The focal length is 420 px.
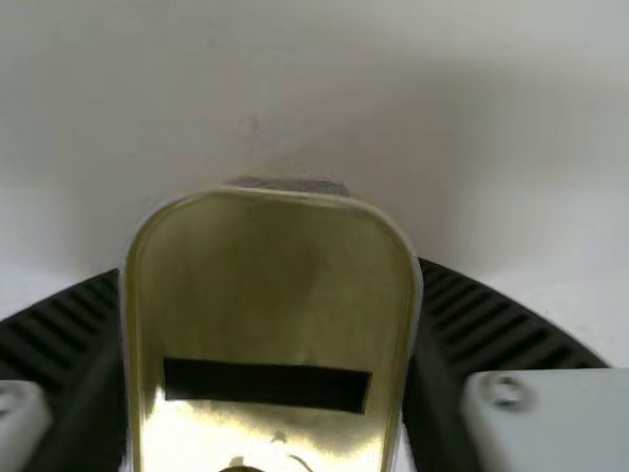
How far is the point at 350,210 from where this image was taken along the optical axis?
0.075m

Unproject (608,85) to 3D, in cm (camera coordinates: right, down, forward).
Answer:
(8.2, -4.2, 11.9)

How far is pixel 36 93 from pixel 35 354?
7.9cm

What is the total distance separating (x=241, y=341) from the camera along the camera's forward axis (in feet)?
0.260

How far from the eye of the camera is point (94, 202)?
0.124m

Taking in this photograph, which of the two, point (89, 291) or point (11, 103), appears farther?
point (11, 103)

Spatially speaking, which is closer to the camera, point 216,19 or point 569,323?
point 216,19

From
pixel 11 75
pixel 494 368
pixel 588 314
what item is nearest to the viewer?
pixel 494 368

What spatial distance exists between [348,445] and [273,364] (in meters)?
0.030

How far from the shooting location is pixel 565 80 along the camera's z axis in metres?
0.118

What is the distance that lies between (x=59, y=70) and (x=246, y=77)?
5.2cm

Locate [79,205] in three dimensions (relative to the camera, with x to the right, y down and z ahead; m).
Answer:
(-0.070, -0.009, 0.124)

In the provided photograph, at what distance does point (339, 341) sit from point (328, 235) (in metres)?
0.023

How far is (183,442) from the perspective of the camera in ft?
0.270

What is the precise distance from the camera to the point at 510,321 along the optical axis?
8.5cm

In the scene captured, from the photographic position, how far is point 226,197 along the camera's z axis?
75mm

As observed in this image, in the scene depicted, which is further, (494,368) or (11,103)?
(11,103)

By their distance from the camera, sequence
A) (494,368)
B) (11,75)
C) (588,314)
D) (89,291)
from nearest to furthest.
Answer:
1. (494,368)
2. (89,291)
3. (11,75)
4. (588,314)

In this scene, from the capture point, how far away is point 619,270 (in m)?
0.132

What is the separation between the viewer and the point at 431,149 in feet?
0.400

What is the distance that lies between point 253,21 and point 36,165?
0.075 metres

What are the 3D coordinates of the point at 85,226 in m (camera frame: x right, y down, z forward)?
(-0.069, -0.003, 0.125)

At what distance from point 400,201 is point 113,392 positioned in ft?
0.291
